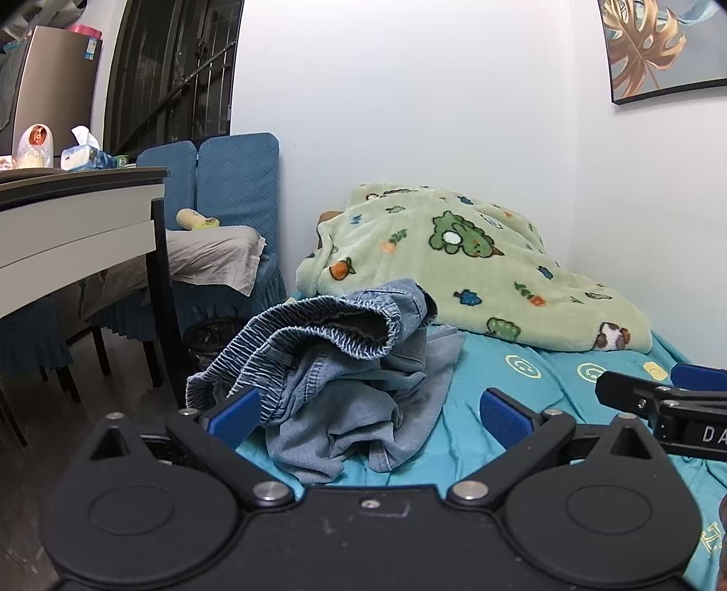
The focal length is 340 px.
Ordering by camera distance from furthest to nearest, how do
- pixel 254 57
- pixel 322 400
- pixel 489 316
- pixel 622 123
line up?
pixel 254 57 > pixel 622 123 > pixel 489 316 > pixel 322 400

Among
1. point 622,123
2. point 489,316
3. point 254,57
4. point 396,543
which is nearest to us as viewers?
point 396,543

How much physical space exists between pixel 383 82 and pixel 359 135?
252 mm

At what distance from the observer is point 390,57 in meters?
1.076

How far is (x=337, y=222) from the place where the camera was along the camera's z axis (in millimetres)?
956

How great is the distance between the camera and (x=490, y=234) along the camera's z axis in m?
0.851

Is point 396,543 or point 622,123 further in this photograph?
point 622,123

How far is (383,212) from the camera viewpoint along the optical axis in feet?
3.044

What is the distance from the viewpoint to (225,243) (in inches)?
35.34

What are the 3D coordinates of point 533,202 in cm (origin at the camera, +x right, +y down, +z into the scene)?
(68.3, -46.7, 125.9)

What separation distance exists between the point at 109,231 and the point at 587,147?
5.300 feet

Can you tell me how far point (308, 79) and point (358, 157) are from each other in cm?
40.4

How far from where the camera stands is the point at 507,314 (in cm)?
68.1

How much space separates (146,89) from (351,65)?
110.6 centimetres

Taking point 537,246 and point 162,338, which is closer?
point 162,338

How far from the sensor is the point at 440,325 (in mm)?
705

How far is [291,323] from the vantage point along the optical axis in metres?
0.325

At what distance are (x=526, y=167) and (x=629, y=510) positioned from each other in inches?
57.45

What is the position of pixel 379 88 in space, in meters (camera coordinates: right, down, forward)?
(0.031, -0.887, 1.128)

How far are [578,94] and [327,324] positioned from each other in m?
1.540

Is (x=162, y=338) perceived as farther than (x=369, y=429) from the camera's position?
Yes

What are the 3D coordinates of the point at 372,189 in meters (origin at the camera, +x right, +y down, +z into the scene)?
(0.002, -0.437, 1.150)

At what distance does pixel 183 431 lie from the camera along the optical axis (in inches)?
3.13
